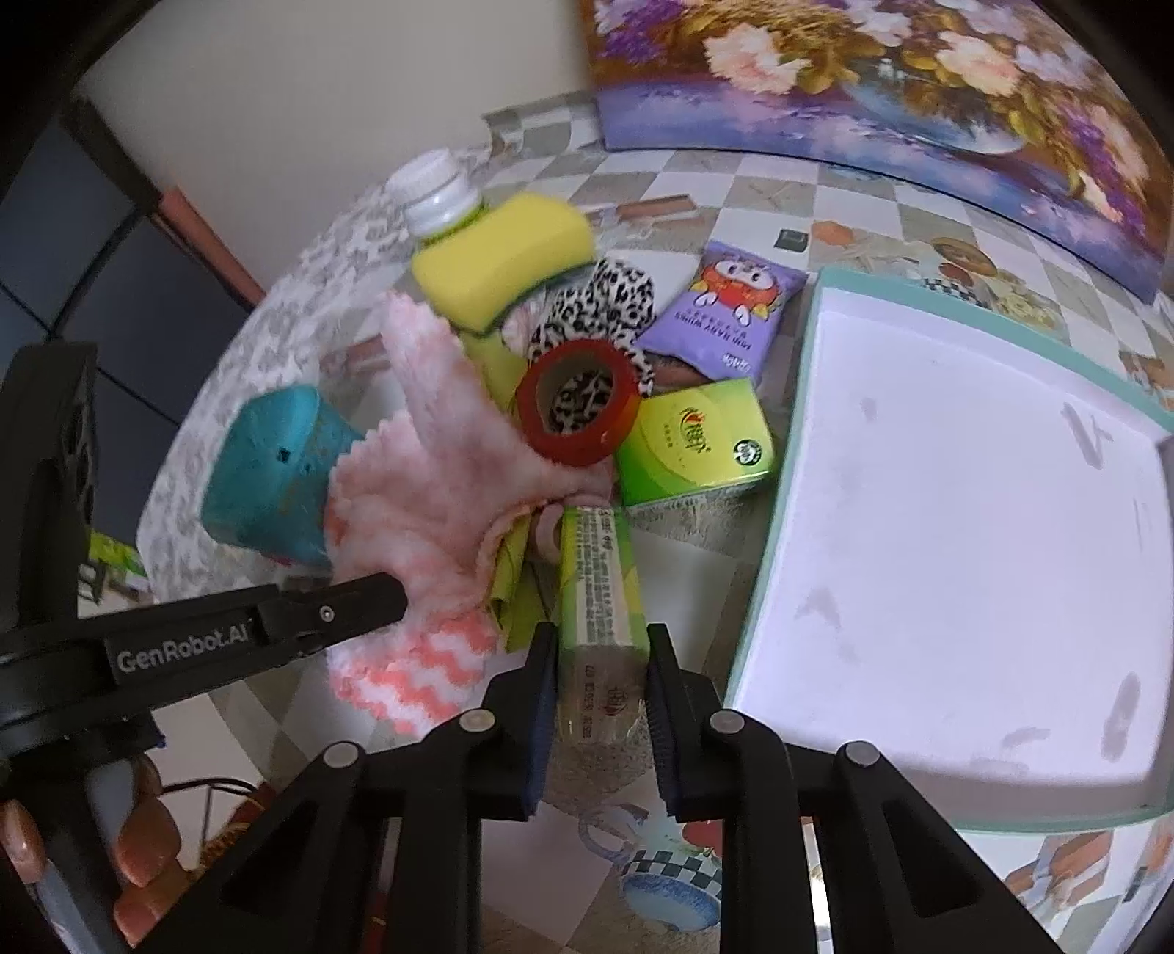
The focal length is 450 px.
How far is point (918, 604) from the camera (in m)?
0.143
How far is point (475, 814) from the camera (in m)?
0.061
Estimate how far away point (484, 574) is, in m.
0.157
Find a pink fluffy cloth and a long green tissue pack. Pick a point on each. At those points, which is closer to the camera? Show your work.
Pink fluffy cloth: at (425, 498), depth: about 17.2 cm
Long green tissue pack: at (601, 637), depth: about 10.1 cm
Comparison: 10.1 < 17.2
Closer to the camera: long green tissue pack
